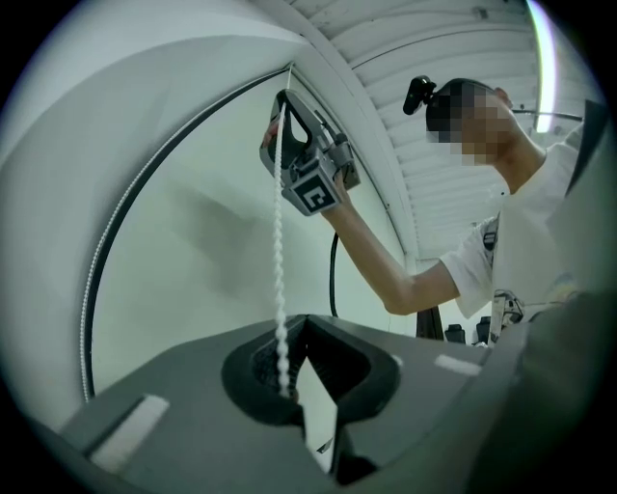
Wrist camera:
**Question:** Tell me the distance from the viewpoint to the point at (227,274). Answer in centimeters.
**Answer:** 25.6cm

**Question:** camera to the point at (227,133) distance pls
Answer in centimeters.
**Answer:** 28.0cm

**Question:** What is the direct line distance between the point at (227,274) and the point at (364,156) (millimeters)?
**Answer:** 1341mm

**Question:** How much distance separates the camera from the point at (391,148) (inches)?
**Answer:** 45.6in

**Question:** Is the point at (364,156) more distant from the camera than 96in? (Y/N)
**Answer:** N

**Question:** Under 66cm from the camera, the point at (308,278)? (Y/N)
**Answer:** Y

